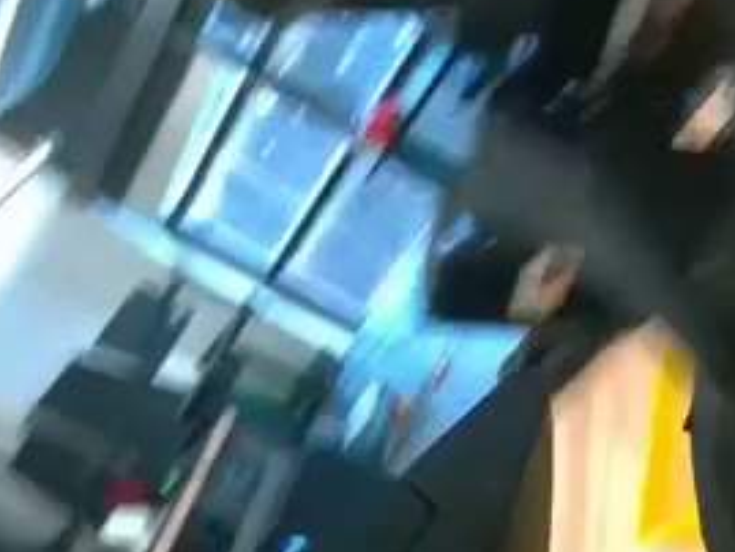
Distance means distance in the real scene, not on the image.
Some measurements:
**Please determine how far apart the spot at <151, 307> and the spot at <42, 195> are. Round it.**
3 feet.

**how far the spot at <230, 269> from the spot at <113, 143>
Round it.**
3 feet.

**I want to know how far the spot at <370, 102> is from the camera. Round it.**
16 feet.

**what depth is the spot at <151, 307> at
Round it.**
15 feet.

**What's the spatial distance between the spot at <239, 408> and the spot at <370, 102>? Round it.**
6 feet.

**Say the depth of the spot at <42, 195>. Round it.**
17 feet.

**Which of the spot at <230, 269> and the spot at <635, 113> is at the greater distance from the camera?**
The spot at <230, 269>.

